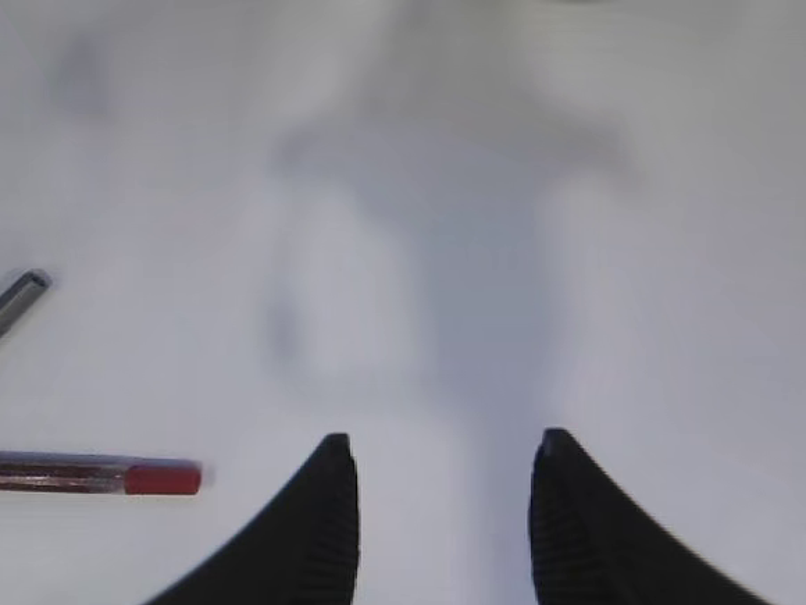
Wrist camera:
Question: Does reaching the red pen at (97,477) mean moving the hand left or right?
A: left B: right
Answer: A: left

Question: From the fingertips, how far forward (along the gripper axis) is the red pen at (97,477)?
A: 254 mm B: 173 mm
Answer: B: 173 mm

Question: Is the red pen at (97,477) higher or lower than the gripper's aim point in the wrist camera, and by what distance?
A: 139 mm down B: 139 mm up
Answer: A: 139 mm down

